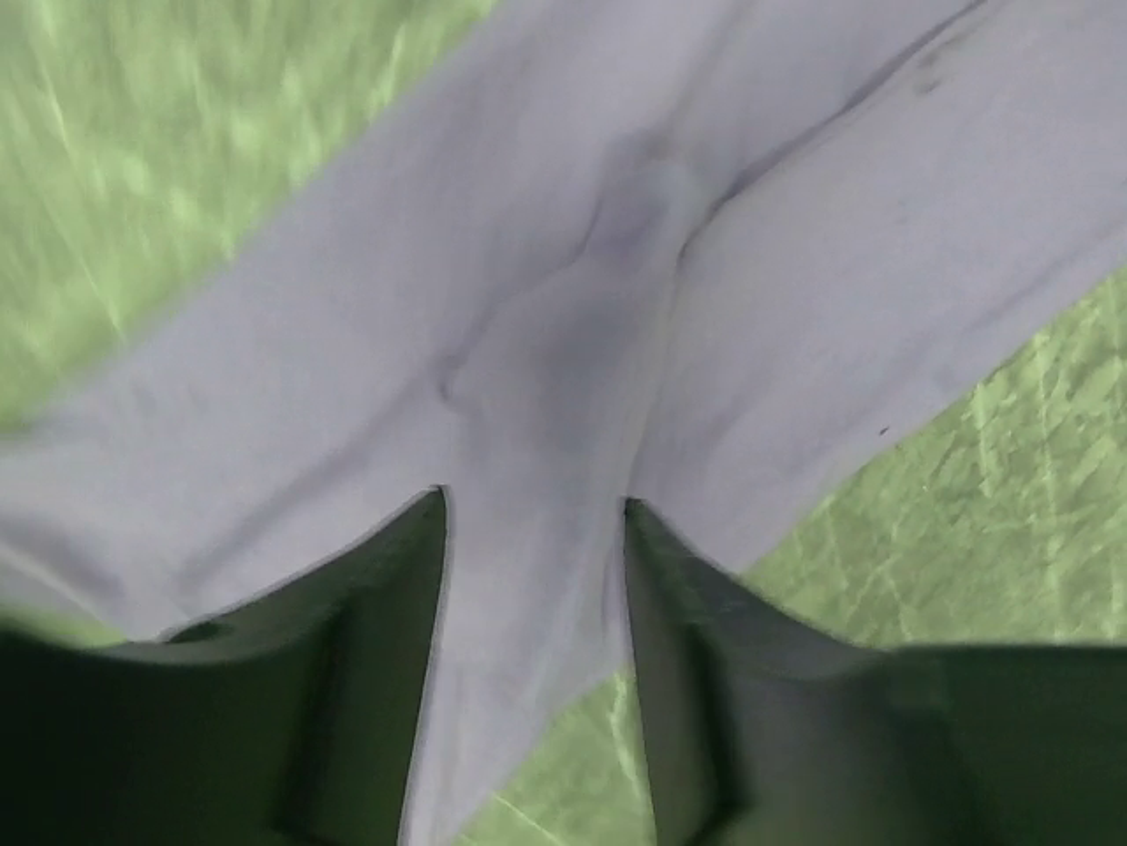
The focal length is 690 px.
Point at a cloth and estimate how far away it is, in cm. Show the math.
Pixel: (675, 254)
Edge pixels: (396, 103), (773, 544)
Size in the image = √((773 − 396)² + (544 − 103)²) = 580 px
Actual size ≈ 21.7 cm
Depth = focal length × actual size ÷ size in the image = 690 × 21.7 ÷ 580 = 25.8 cm
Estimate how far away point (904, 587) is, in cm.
29.3
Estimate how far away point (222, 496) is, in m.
0.249
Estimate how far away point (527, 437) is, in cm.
26.0
